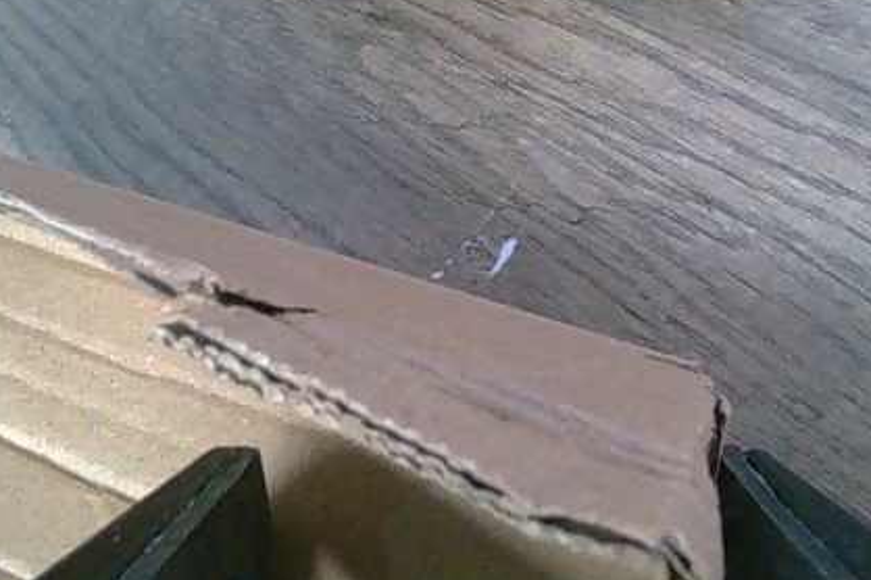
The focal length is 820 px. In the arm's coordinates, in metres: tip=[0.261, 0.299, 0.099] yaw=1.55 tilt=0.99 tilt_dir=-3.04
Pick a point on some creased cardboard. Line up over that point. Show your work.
Creased cardboard: at (34, 339)
Where the gripper would land: (486, 498)
Gap right in the picture ≈ -0.061 m
Gap up in the picture ≈ 0.022 m
Picture right, in the arm's axes = (cos(yaw), sin(yaw)) = (cos(1.55), sin(1.55)) = (0.021, 1.000)
Picture up, in the arm's axes = (-sin(yaw), cos(yaw)) = (-1.000, 0.021)
Move = gap right * picture right + gap up * picture up = -0.061 * (0.021, 1.000) + 0.022 * (-1.000, 0.021) = (-0.023, -0.061) m
Target = tip + move = (0.261, 0.299) + (-0.023, -0.061) = (0.238, 0.238) m
Distance to move = sqrt((-0.023)^2 + (-0.061)^2) = 0.065 m
Lined up before the move (within 0.02 m)? 0.065 >= 0.02, so no
